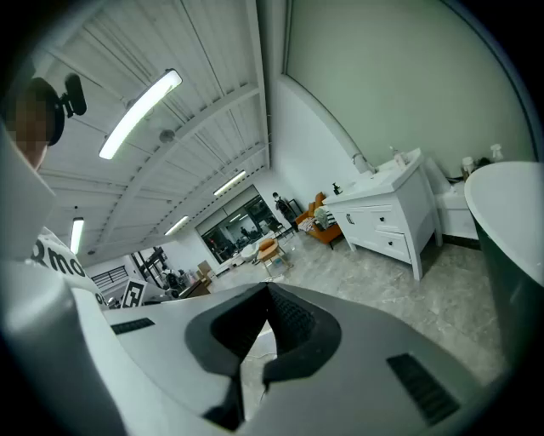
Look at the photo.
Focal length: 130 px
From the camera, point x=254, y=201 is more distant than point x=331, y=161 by 329 centimetres.
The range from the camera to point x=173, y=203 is 331 centimetres.
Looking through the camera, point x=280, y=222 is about 490 centimetres away.
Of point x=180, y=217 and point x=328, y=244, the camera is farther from point x=180, y=217.
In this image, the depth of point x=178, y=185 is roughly 272 centimetres.
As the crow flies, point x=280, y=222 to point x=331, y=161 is 344 centimetres.
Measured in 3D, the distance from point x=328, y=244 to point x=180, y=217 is 445 centimetres.
